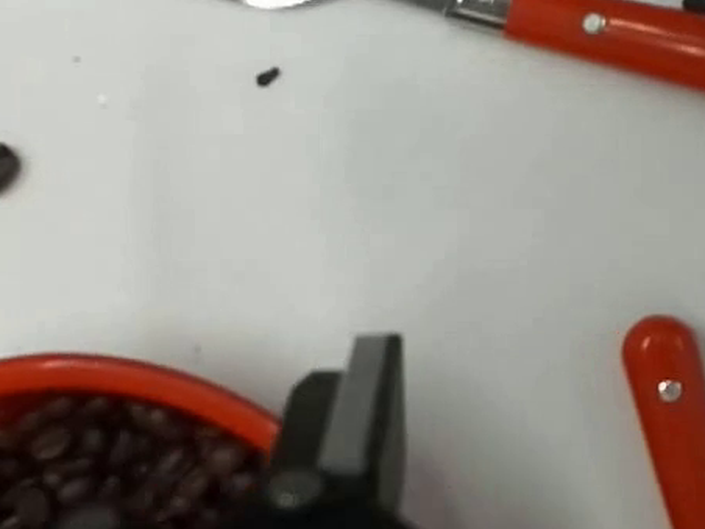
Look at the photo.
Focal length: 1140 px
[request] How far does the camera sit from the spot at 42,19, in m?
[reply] 0.290m or so.
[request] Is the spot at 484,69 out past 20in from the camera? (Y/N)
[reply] N
